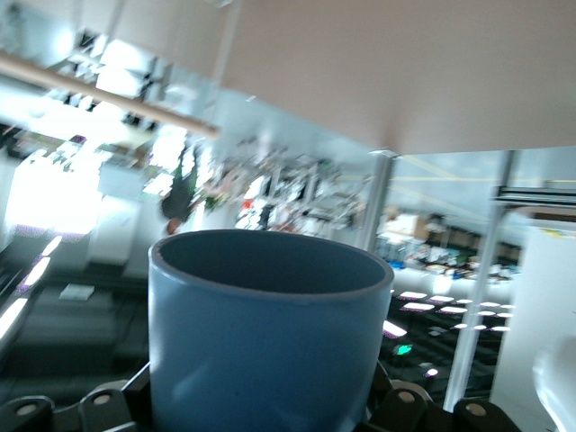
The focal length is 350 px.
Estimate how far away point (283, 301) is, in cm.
7.8
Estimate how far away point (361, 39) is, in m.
0.418
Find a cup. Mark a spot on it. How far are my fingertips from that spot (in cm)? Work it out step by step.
Where the fingertips would meet: at (268, 351), depth: about 16.4 cm
Cup: at (265, 328), depth: about 7.8 cm
Ahead = object depth - fingertip depth = 7.8 - 16.4 = -8.6 cm
Right of the fingertips: about 0.5 cm
Down from the fingertips: about -3.8 cm
Total distance = sqrt(ahead^2 + right^2 + down^2) = sqrt((-8.6)^2 + 0.5^2 + (-3.8)^2) = 9.4 cm
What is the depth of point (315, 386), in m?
0.083
